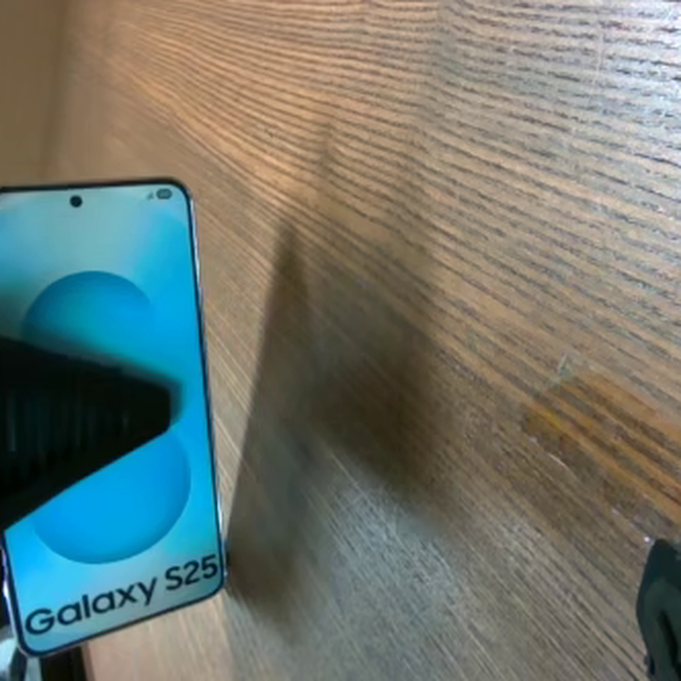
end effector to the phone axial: 0.11m
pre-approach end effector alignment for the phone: left 0.07m / up 0.01m
